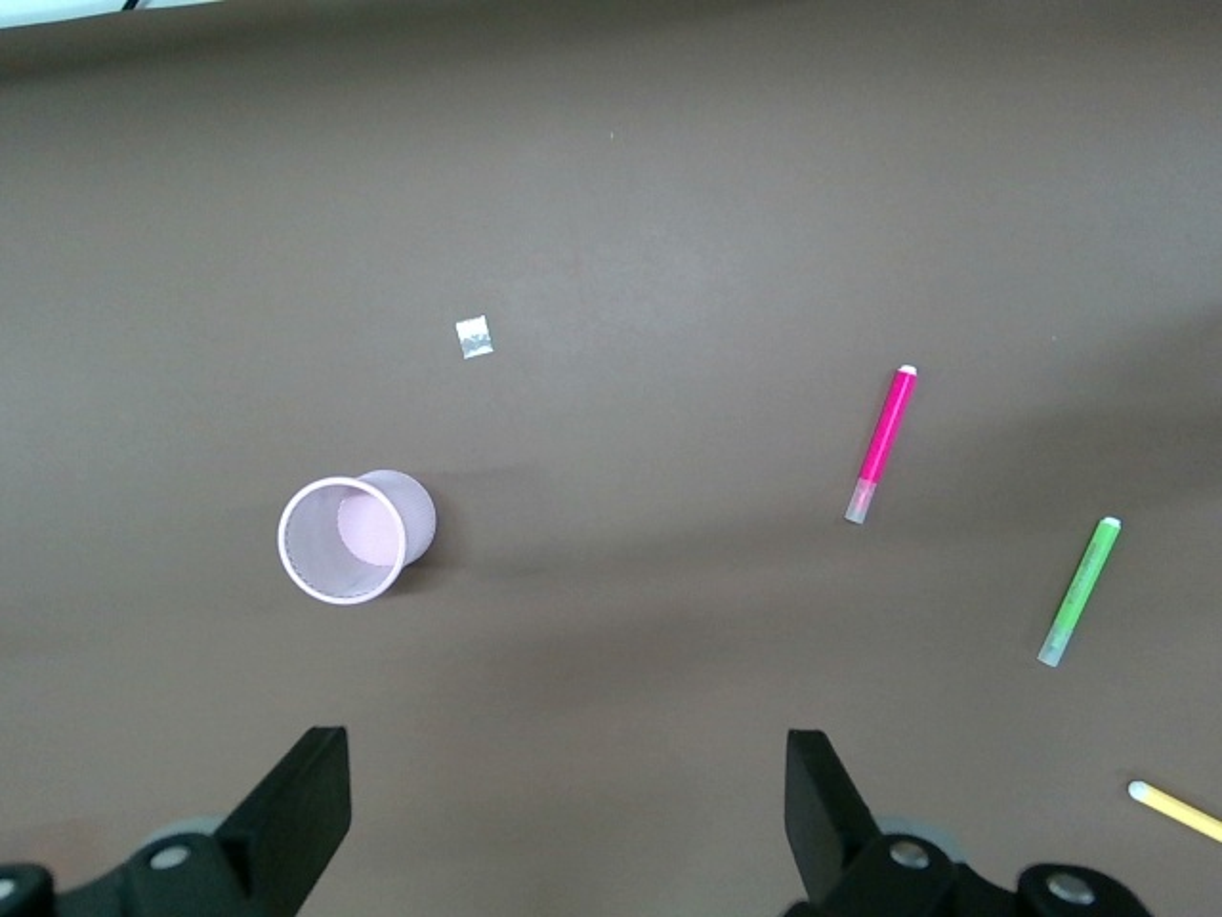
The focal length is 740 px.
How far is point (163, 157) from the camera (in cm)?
57.7
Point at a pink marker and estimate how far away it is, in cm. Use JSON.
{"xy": [905, 377], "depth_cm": 58.5}
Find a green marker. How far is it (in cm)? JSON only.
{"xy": [1079, 591], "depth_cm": 60.2}
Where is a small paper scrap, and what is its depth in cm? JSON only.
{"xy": [472, 329], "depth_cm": 58.9}
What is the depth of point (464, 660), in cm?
61.7
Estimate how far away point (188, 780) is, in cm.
63.0
